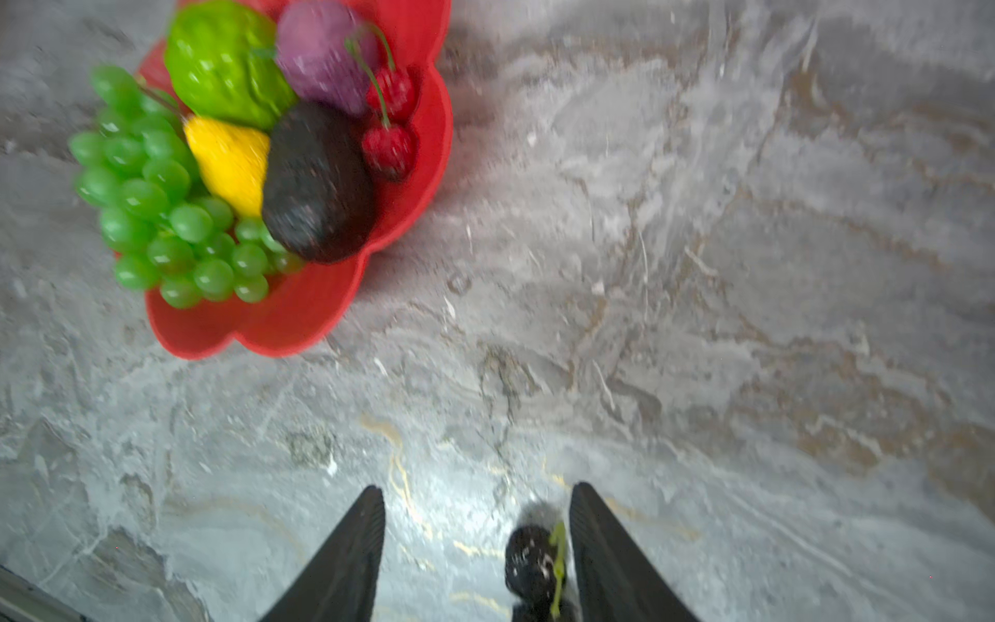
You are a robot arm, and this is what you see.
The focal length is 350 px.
To move the fruit bowl located at (301, 317) toward the middle of the image, do I slide it right or left?
(a) left
(b) right
(b)
Suppose you stand behind the camera facing the same way. Which shoulder, right or left, is the fruit bowl located at (301, 317) closer to?
(a) left
(b) right
(a)
